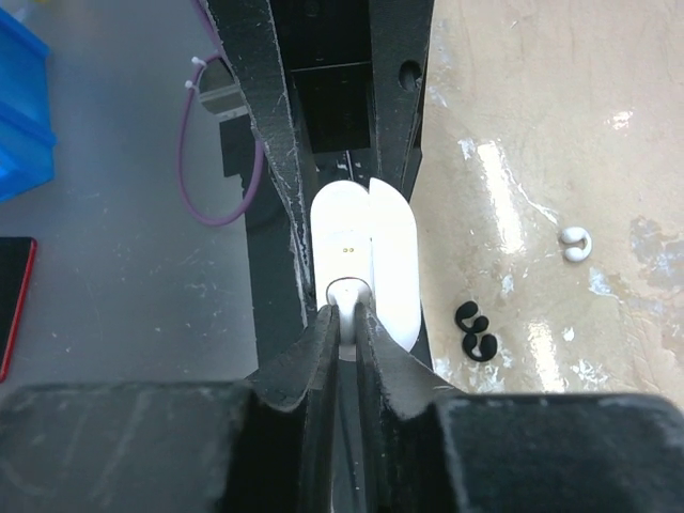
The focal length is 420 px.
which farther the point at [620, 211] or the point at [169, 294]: point at [169, 294]
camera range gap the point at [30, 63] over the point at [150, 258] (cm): 8
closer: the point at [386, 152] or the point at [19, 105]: point at [386, 152]
